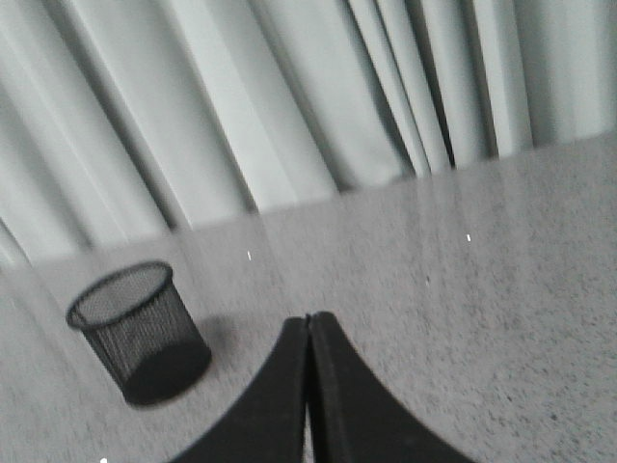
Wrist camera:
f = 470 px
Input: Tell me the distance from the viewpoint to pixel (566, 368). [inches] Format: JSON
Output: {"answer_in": 12.2}
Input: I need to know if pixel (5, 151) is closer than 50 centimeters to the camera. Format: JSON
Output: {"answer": false}
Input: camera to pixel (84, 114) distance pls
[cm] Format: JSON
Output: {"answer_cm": 68.8}
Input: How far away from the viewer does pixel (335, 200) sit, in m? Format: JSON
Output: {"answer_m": 0.666}
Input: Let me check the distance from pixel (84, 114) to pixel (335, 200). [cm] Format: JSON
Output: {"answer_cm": 38.3}
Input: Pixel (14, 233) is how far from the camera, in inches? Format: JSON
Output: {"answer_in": 32.0}
